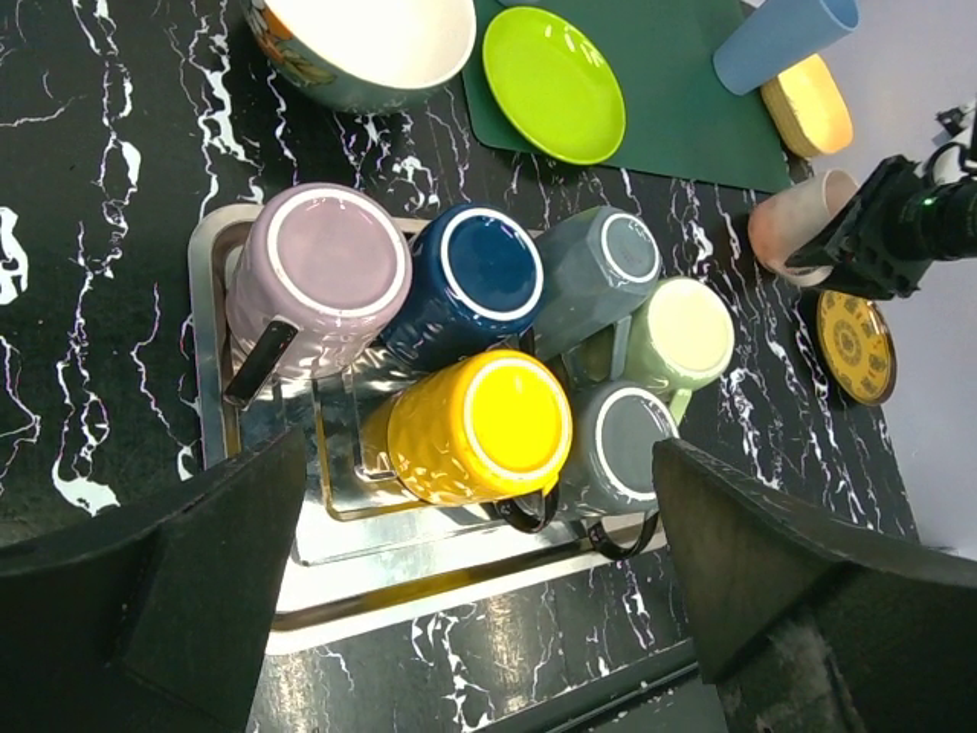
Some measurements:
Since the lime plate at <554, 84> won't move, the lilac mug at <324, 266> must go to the right in the image to meet it.
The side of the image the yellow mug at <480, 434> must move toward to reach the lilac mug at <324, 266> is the left.
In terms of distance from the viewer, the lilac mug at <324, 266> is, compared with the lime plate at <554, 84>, closer.
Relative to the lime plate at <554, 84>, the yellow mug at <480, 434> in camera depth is closer.
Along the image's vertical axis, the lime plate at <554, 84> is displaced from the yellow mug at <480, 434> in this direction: up.
